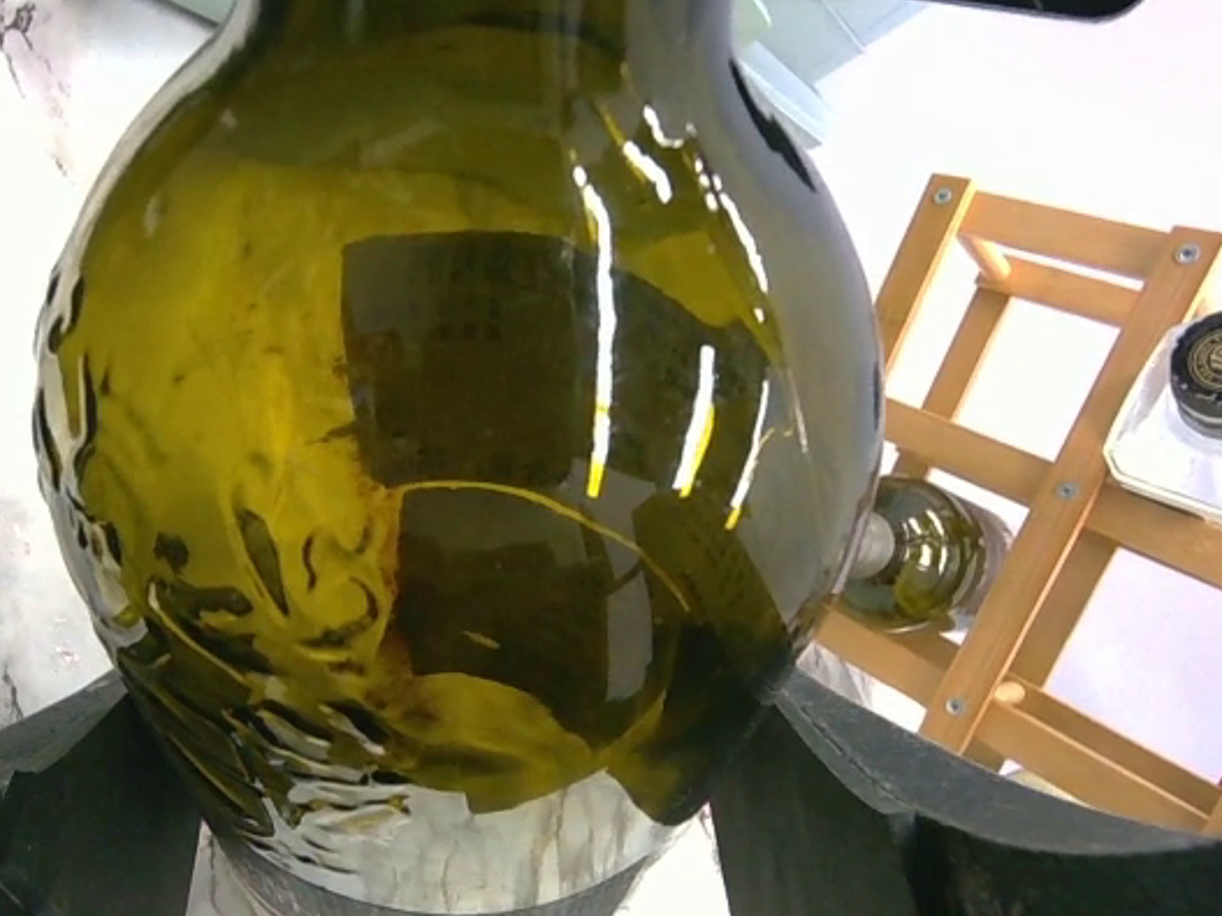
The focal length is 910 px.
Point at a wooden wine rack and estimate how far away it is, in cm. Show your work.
Pixel: (988, 706)
Opposite edges: (1022, 765), (1115, 224)
Size in pixels = sqrt((1115 - 1022)^2 + (765 - 224)^2) = 549 px
Real size: about 23.8 cm
Depth = focal length * real size / size in pixels = 910 * 23.8 / 549 = 39.4 cm
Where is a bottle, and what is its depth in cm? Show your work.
Pixel: (930, 548)
Opposite edges: (893, 632), (952, 494)
Size in pixels = sqrt((952 - 893)^2 + (632 - 494)^2) = 150 px
Real size: about 7.0 cm
Depth = focal length * real size / size in pixels = 910 * 7.0 / 150 = 42.5 cm
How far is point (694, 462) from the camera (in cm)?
6.3
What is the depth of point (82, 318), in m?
0.07
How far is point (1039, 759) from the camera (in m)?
0.39
